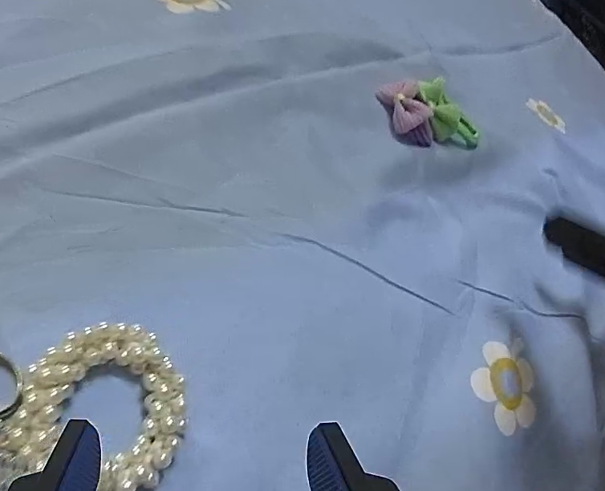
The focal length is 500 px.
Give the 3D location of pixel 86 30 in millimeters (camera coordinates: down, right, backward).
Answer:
(-129, -117, -250)

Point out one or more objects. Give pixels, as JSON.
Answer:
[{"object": "pearl bracelet", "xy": [113, 397]}]

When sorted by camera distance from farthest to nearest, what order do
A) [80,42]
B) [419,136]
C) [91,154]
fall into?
[419,136] > [80,42] > [91,154]

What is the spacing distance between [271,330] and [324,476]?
0.310ft

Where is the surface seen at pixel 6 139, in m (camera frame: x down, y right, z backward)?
(-0.052, -0.129, -0.191)

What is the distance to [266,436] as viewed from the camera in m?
0.168

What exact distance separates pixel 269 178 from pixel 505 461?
0.173 m

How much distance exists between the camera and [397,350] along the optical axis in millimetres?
211

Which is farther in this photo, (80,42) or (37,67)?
(80,42)

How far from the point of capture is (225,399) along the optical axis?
170mm

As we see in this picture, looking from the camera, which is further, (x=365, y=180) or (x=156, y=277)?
(x=365, y=180)

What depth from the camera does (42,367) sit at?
0.464 ft

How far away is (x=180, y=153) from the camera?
0.742 ft

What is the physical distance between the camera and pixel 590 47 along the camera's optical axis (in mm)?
1374

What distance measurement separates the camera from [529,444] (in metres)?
0.207

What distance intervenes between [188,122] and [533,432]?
0.747ft

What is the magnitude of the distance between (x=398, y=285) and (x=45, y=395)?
16.1 centimetres

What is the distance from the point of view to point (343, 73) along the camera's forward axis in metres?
0.320
